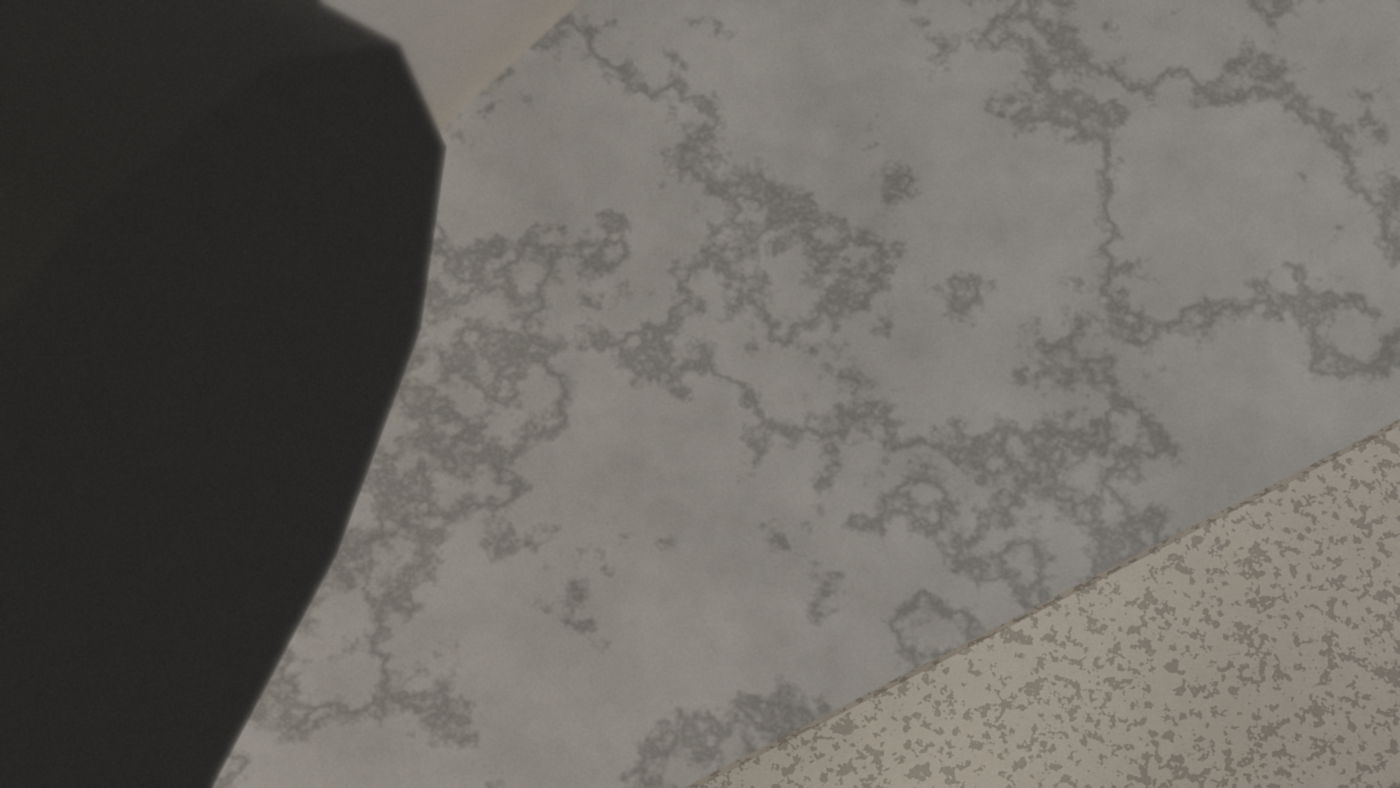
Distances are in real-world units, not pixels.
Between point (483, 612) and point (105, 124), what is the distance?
1388 mm

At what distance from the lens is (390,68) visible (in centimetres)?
24.5

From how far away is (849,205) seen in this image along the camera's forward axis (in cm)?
169.3

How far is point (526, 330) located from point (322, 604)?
0.15m

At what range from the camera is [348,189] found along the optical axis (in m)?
0.25

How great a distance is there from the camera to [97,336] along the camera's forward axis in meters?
0.22

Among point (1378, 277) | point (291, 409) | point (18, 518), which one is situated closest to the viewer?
point (18, 518)

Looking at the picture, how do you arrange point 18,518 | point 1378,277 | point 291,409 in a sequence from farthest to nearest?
point 1378,277, point 291,409, point 18,518

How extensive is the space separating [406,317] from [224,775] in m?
1.31

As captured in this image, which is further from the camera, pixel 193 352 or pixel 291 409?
pixel 291 409

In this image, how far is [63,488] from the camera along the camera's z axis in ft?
0.75

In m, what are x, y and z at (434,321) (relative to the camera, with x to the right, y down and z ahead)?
(-0.112, -0.031, 1.660)

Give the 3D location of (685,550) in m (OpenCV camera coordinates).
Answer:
(-0.006, 0.064, 1.616)

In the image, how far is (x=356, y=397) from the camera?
273 mm

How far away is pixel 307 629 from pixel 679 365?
0.19 metres

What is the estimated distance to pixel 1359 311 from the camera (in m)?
1.68

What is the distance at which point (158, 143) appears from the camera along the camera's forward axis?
21.8 centimetres

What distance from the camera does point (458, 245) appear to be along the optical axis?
167.7cm

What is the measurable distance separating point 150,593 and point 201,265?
30 mm

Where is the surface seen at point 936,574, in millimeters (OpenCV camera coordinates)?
(97, 74, 1615)

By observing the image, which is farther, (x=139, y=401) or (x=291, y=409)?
(x=291, y=409)
